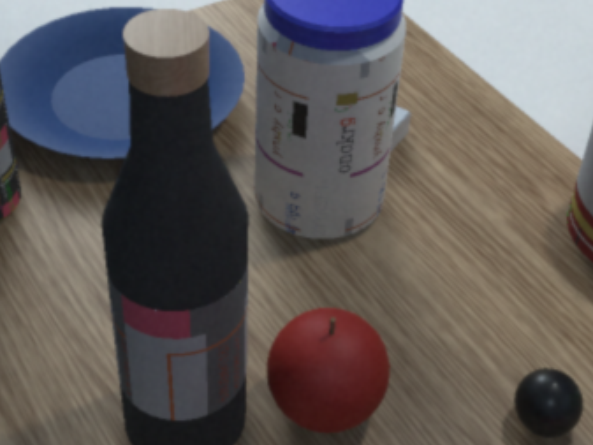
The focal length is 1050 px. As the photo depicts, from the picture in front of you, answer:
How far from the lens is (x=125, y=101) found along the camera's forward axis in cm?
70.0

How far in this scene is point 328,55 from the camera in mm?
526

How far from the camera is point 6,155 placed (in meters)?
0.597

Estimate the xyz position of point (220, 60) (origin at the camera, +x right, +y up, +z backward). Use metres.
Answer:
(-0.052, 0.111, -0.717)

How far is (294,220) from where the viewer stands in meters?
0.609

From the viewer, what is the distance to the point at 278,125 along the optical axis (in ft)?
1.862

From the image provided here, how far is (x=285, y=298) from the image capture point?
590mm

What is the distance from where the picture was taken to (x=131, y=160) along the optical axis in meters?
0.404

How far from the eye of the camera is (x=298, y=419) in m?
0.506

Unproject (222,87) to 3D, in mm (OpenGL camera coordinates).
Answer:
(-49, 90, -698)

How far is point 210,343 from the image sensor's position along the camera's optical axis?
0.452 m
